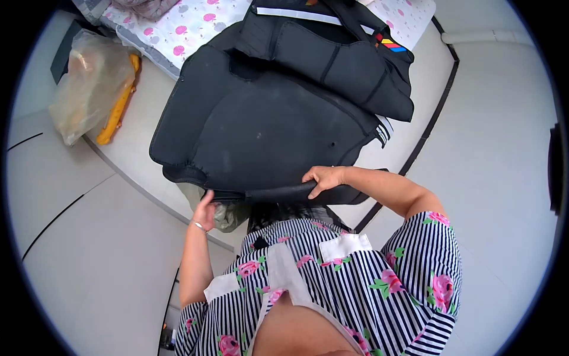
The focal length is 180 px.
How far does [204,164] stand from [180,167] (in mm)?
86

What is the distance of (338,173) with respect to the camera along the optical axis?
44.6 centimetres

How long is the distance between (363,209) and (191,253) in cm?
189.8

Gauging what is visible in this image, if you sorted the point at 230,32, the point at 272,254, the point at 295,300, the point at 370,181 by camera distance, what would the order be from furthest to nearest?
the point at 230,32, the point at 370,181, the point at 272,254, the point at 295,300

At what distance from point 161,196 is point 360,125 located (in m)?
1.61

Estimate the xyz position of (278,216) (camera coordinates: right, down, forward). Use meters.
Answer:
(-0.026, 0.195, 0.720)

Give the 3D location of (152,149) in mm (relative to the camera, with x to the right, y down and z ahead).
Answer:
(-410, -59, 450)

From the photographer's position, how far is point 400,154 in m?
1.57

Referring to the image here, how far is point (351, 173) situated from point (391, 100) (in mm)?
496

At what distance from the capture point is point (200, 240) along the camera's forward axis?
1.354ft

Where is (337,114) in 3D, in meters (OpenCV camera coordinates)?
(0.215, -0.218, 0.697)

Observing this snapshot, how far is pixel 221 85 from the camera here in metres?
0.57

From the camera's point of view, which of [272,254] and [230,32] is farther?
[230,32]

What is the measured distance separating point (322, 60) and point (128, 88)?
1.30 m

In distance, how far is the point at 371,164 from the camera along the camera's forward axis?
171.4 cm

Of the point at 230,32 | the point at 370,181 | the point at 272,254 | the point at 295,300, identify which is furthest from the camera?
the point at 230,32

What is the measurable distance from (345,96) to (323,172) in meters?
0.40

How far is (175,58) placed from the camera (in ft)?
1.85

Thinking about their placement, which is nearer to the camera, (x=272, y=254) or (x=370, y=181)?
(x=272, y=254)

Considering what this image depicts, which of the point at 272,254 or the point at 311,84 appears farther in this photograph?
the point at 311,84

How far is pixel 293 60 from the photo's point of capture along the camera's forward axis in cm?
57.3

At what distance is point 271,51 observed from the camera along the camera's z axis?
0.52m

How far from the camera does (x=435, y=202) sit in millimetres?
265
